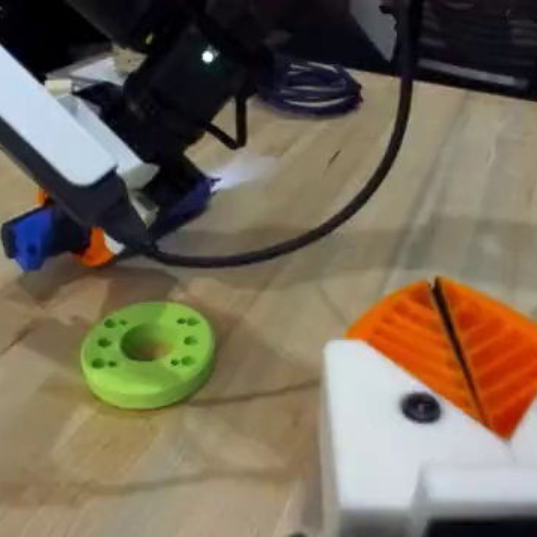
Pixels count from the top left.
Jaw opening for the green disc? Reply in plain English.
Somewhere near 86 mm.
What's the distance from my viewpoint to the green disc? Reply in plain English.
That's 389 mm.
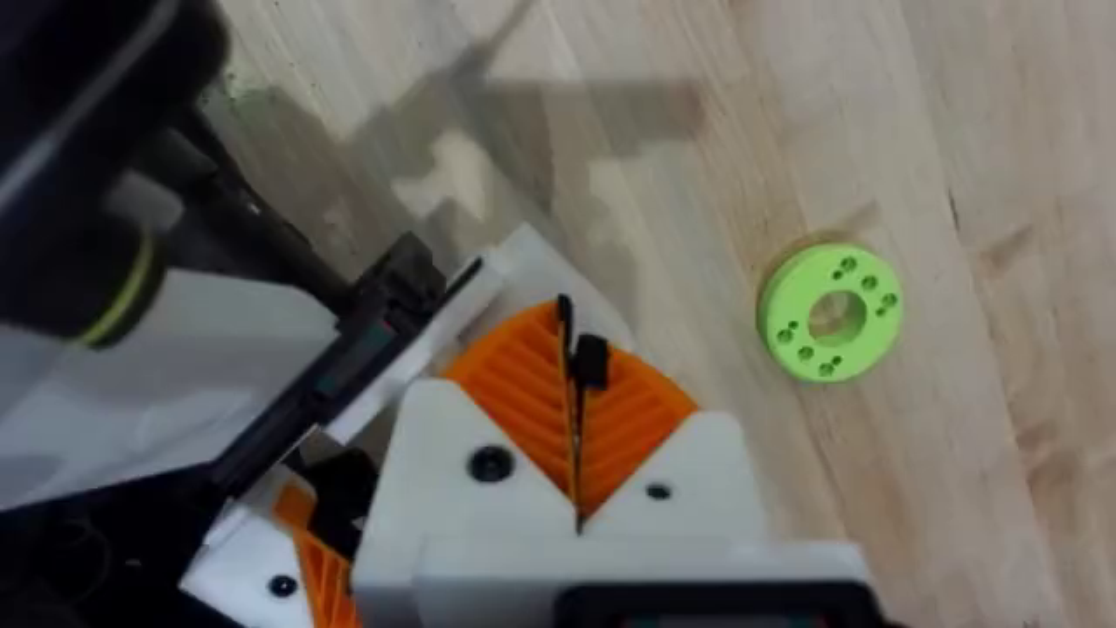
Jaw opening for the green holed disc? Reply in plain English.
Somewhere near 87 mm.
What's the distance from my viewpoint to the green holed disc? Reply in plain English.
That's 411 mm.
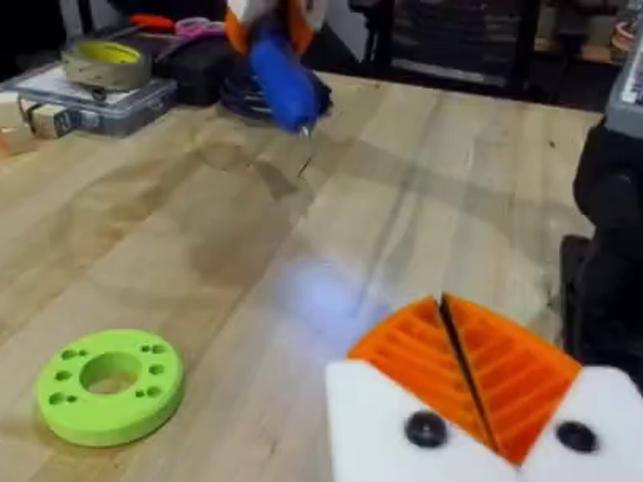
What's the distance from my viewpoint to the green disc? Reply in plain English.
That's 382 mm.
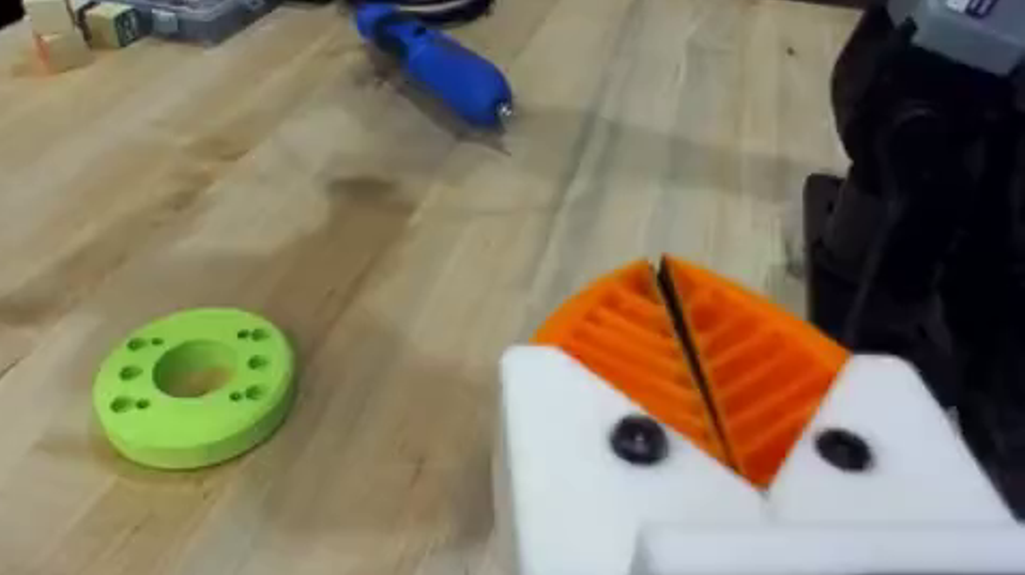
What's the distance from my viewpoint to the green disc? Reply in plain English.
That's 375 mm.
